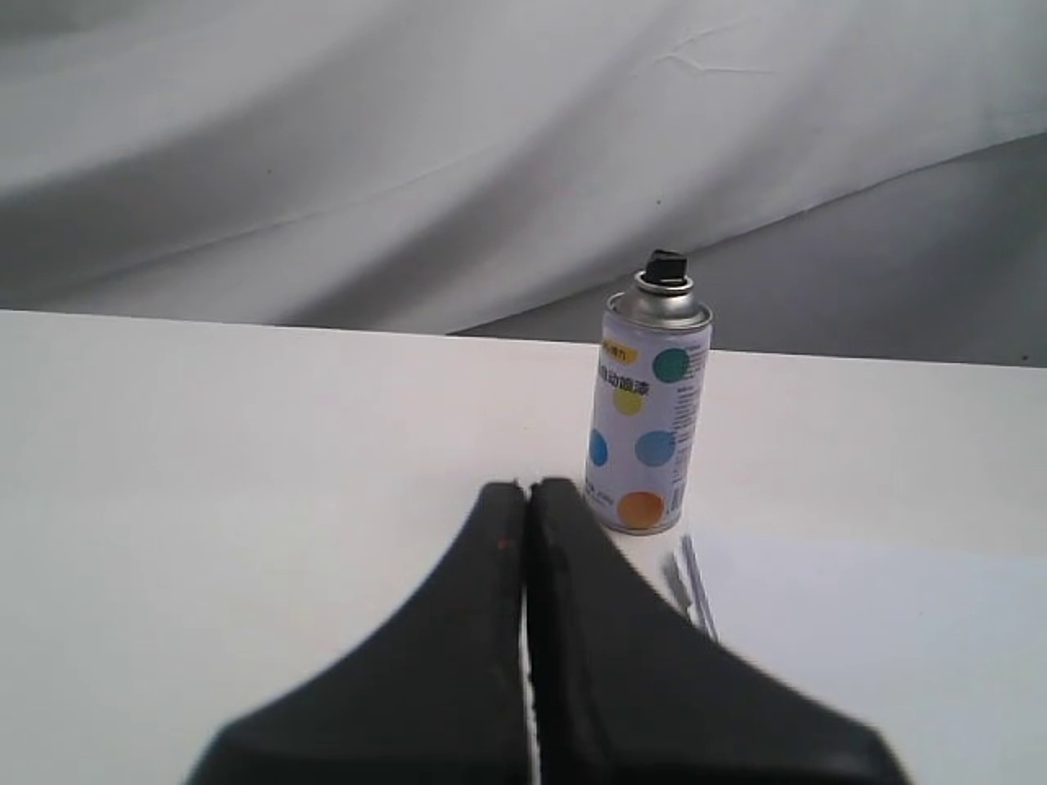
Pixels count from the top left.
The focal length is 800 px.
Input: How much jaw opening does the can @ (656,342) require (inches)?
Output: Around 2 inches across.
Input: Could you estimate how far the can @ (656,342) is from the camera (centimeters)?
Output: Somewhere near 42 centimeters.
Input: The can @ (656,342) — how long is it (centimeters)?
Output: 16 centimeters end to end.
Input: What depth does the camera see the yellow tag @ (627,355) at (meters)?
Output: Roughly 0.43 meters.
